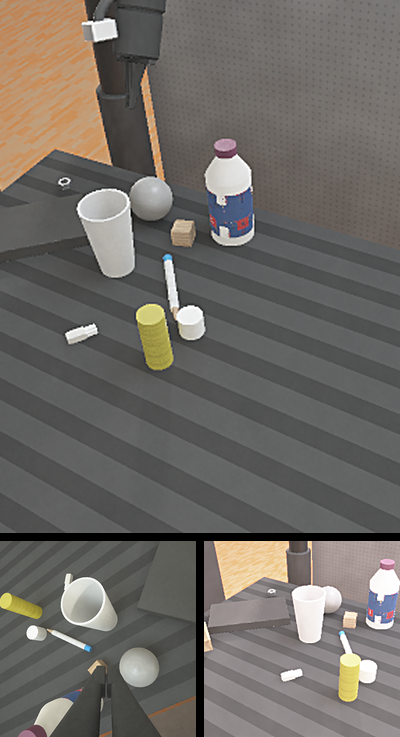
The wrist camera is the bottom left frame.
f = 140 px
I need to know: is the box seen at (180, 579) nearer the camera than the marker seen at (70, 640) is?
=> yes
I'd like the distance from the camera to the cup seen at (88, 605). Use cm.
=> Its depth is about 26.9 cm.
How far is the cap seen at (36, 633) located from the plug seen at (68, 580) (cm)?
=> 14.5 cm
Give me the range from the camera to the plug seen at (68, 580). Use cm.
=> Its depth is about 34.2 cm.
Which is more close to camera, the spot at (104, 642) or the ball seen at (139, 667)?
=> The ball seen at (139, 667) is closest.
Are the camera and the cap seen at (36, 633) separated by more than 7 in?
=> yes
